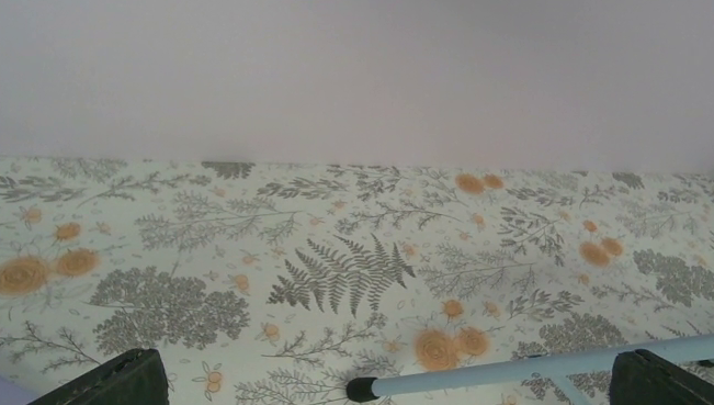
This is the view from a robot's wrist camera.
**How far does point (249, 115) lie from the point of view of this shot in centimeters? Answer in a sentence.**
I'd estimate 52.3 centimeters.

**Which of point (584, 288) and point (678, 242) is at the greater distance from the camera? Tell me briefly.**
Looks like point (678, 242).

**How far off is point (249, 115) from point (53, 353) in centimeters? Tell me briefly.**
Around 28.4 centimeters, point to point.

